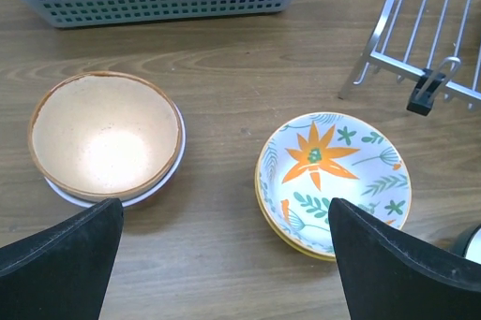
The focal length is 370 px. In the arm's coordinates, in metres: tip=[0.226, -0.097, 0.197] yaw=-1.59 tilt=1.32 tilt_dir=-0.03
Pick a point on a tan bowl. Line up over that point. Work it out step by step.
Tan bowl: pixel (105, 130)
Going straight down, the gripper lands at: (222, 275)
Error right in the picture ≈ -0.107 m
Error up in the picture ≈ 0.120 m
Picture right, in the arm's axes = (cos(yaw), sin(yaw)) = (cos(-1.59), sin(-1.59)) = (-0.019, -1.000)
Picture up, in the arm's axes = (-sin(yaw), cos(yaw)) = (1.000, -0.019)
Move = error right · picture right + error up · picture up = -0.107 · (-0.019, -1.000) + 0.120 · (1.000, -0.019) = (0.122, 0.105) m
Target = tip + move = (0.226, -0.097) + (0.122, 0.105) = (0.348, 0.008) m
Length of the move = √(0.122² + 0.105²) = 0.161 m
Already lined up (within 0.02 m)? 0.161 ≥ 0.02, so no
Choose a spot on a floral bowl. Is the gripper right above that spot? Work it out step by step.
Floral bowl: pixel (323, 157)
Going straight down, the gripper lands at: (222, 275)
Error right in the picture ≈ 0.089 m
Error up in the picture ≈ 0.101 m
Picture right, in the arm's axes = (cos(yaw), sin(yaw)) = (cos(-1.59), sin(-1.59)) = (-0.019, -1.000)
Picture up, in the arm's axes = (-sin(yaw), cos(yaw)) = (1.000, -0.019)
Move = error right · picture right + error up · picture up = 0.089 · (-0.019, -1.000) + 0.101 · (1.000, -0.019) = (0.099, -0.091) m
Target = tip + move = (0.226, -0.097) + (0.099, -0.091) = (0.325, -0.188) m
Length of the move = √(0.099² + (-0.091)²) = 0.134 m
Lined up (within 0.02 m)? 0.134 ≥ 0.02, so no
